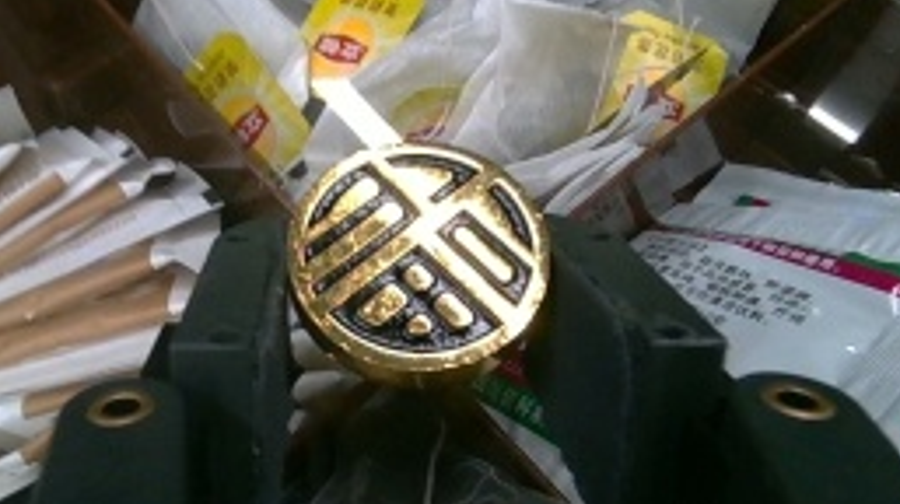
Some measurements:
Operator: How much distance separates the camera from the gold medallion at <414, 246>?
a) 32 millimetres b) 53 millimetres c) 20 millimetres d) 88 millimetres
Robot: d)
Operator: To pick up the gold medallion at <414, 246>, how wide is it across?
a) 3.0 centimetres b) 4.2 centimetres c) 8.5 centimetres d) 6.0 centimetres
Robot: a)
